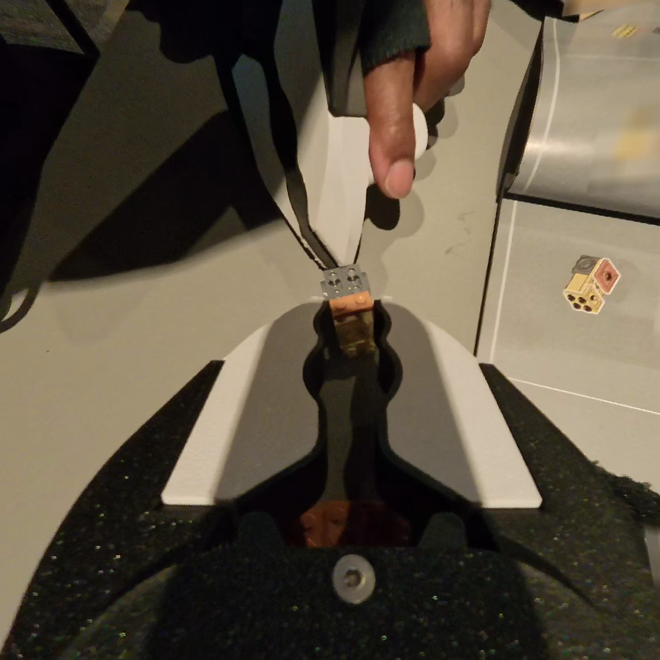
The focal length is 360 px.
Tell me if point (81, 159) is farther away than point (532, 357).

yes

Compute the depth of point (181, 372) in camera coordinates. Measure in cm.

about 17.0 cm

So is point (364, 117) further from the camera than 6 cm, would you say?

yes

Where along the depth axis is point (171, 27), counting from the camera, in cm?

about 23.6 cm

how far away is point (76, 422) from the camera in this shot
Measure in cm.

about 16.9 cm

